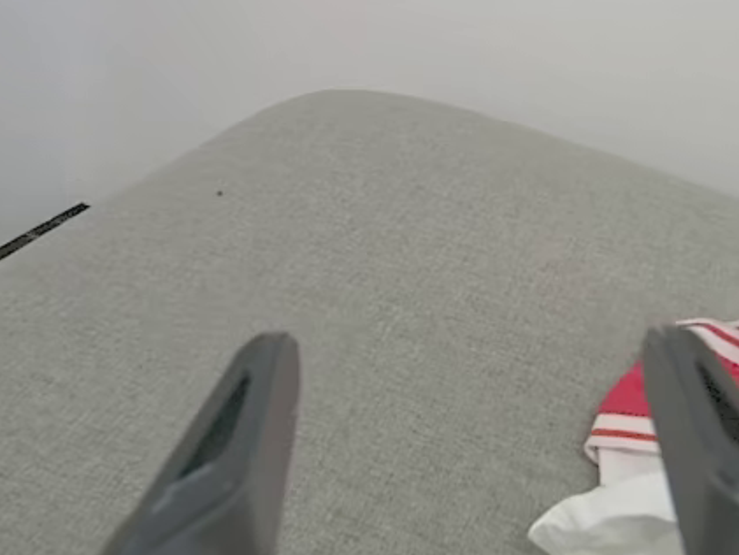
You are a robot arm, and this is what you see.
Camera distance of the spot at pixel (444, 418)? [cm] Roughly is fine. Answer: 30 centimeters
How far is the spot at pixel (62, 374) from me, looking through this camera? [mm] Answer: 311 millimeters
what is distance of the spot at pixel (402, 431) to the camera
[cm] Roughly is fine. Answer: 29 centimeters
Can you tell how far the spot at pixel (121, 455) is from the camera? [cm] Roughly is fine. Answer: 28 centimeters
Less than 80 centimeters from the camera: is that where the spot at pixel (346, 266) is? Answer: yes
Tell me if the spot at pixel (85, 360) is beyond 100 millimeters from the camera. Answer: yes
